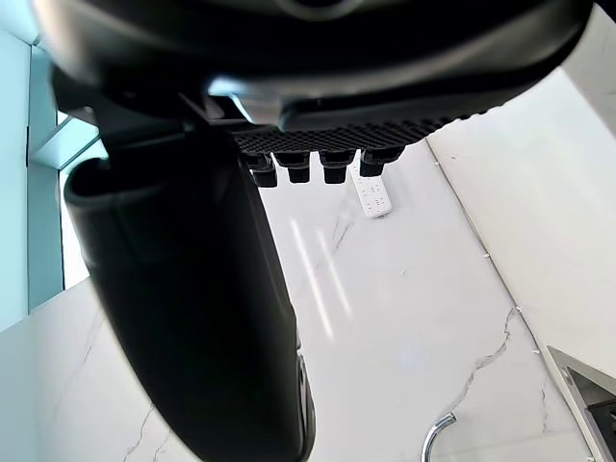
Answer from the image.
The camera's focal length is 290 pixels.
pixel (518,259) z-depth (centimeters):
50.2
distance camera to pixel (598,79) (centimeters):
18.8
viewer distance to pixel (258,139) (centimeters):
7.5
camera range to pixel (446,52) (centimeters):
4.5
